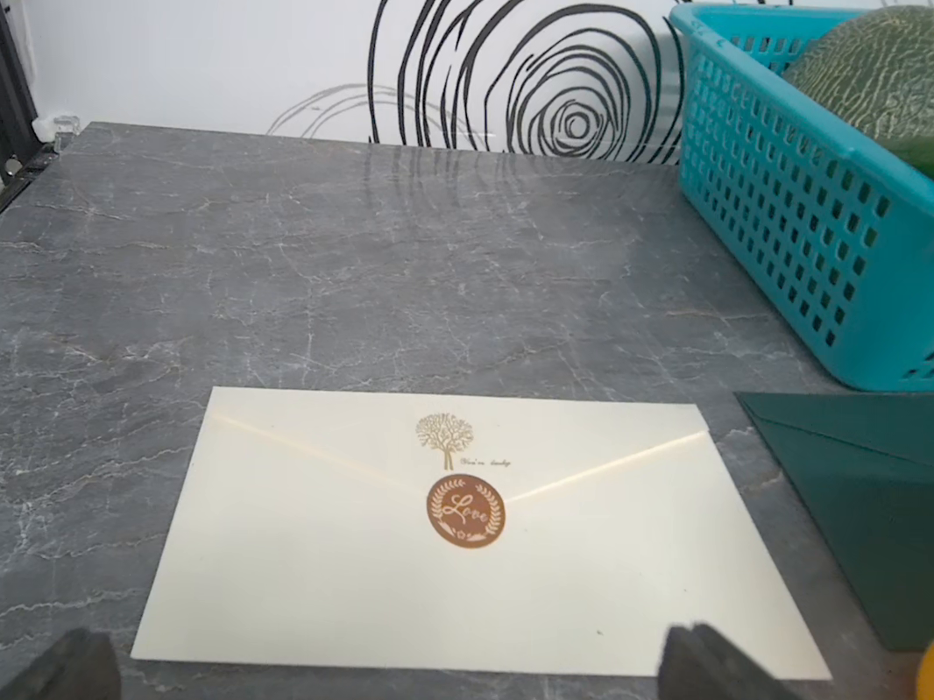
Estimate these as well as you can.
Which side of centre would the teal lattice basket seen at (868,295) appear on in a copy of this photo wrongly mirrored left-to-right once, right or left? Left.
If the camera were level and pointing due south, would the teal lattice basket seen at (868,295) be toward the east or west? West.
